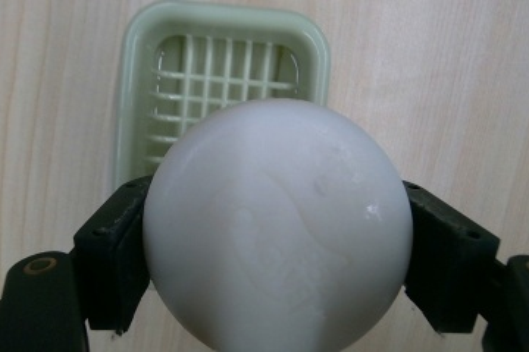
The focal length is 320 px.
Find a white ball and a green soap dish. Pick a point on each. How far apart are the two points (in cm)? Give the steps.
White ball: pixel (279, 220), depth ≈ 6.7 cm
Green soap dish: pixel (215, 56), depth ≈ 14.4 cm
Difference in the image plane ≈ 6.6 cm
Depth difference = 14.4 - 6.7 = 7.7 cm
Straight-line distance = √(difference in the image plane² + depth difference²) = √(6.6² + 7.7²) = 10.1 cm
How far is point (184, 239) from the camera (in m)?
0.071
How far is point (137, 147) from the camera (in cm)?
13.8
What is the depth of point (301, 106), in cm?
7.3
